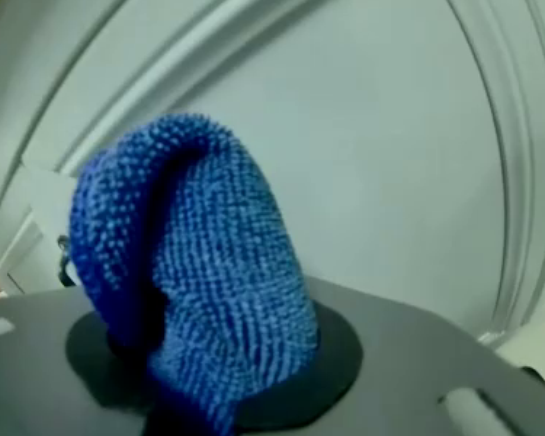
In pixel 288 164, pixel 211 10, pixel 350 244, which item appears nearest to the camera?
pixel 211 10

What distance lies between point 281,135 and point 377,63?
47 millimetres

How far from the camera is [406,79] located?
0.071 m

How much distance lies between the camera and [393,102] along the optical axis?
0.251ft

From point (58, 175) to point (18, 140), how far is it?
0.044 meters

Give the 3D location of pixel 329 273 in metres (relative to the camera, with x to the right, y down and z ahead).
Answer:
(0.031, 0.031, 0.125)

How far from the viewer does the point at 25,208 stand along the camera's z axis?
108mm

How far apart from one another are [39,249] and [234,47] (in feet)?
0.766

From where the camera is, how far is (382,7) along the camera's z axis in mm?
56

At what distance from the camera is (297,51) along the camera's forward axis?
2.57 inches

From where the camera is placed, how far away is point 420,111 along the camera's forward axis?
7.8 cm

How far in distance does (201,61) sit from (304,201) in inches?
2.86

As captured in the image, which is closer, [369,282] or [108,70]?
[108,70]

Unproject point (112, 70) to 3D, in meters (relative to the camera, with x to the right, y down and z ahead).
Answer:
(-0.065, -0.059, 0.061)

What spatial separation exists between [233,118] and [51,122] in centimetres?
10.2

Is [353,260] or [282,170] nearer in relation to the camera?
[282,170]

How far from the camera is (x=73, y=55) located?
0.178ft

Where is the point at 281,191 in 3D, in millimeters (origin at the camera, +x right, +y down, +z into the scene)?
(4, -11, 97)

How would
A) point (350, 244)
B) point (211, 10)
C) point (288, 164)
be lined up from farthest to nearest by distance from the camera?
1. point (350, 244)
2. point (288, 164)
3. point (211, 10)

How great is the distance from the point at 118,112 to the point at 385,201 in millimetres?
127

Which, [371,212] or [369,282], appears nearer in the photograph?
[371,212]

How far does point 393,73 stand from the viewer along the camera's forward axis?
0.070 m

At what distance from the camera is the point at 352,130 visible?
0.082 meters
